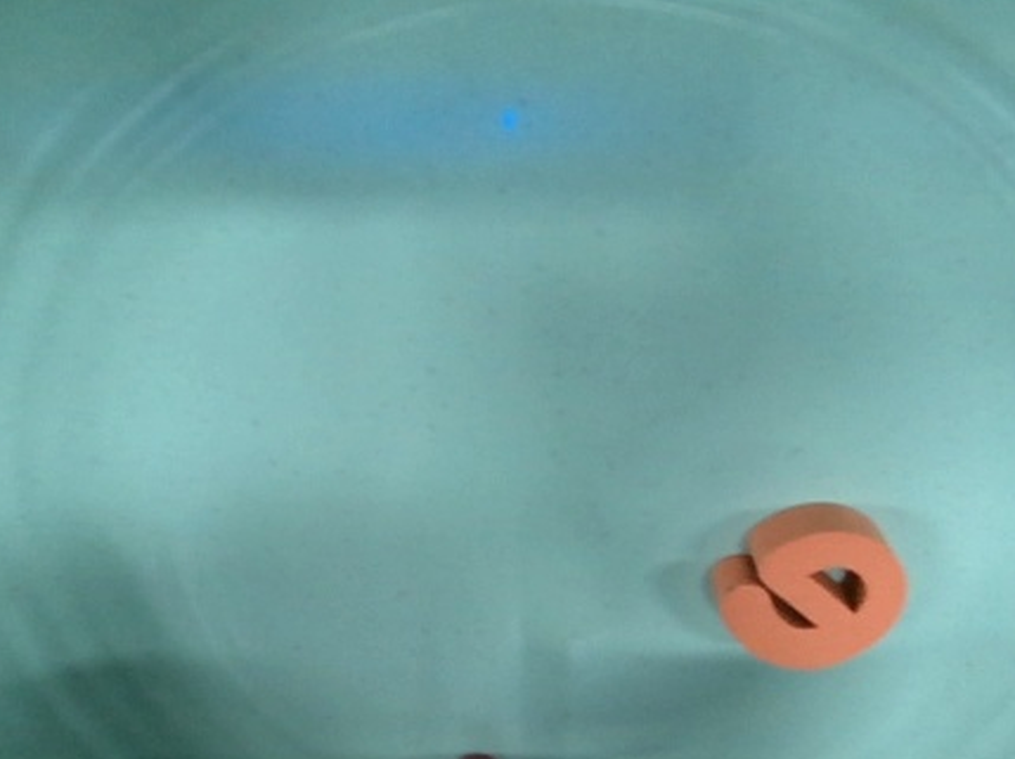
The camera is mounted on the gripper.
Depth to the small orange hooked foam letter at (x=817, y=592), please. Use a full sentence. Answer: The small orange hooked foam letter at (x=817, y=592) lies at roughly 13.0 cm from the camera.
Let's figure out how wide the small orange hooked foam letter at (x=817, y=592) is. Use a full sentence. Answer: Side to side, the width of the small orange hooked foam letter at (x=817, y=592) is about 2.5 cm.
